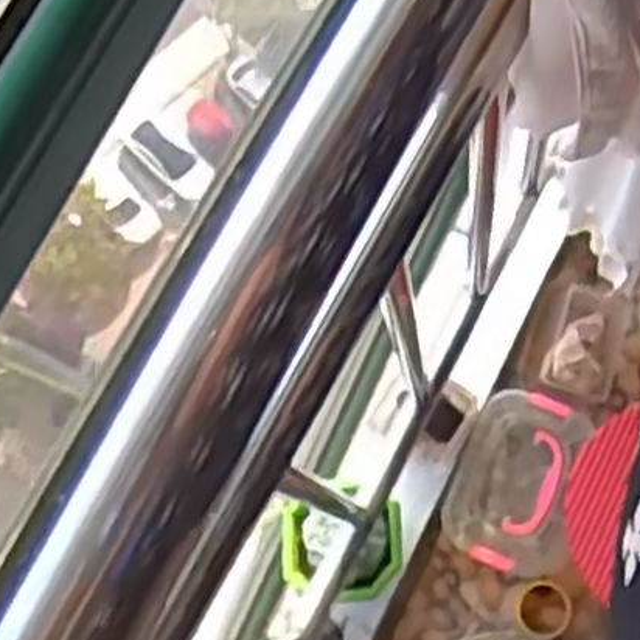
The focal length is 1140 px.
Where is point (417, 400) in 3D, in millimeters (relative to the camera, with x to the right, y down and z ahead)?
(108, 88, 1281)

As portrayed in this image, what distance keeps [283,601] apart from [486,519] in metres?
0.237

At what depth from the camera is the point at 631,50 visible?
587 millimetres

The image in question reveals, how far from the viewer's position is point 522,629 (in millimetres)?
1320

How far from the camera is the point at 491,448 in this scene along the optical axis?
52.88 inches

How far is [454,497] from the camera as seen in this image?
134.4cm

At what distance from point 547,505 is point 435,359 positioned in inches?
8.15

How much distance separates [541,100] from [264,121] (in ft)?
0.858

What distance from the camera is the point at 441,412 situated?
1.260 meters

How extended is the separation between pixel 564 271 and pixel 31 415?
0.752 m

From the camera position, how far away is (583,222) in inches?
48.73

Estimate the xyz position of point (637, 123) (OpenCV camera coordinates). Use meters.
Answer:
(0.191, -0.117, 0.665)

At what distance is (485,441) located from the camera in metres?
1.343

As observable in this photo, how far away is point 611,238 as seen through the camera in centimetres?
112.7

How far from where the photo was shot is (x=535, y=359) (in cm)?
142.9

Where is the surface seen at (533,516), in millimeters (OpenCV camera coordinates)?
(242, 222, 1307)

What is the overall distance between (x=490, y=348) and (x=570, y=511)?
15.54 inches
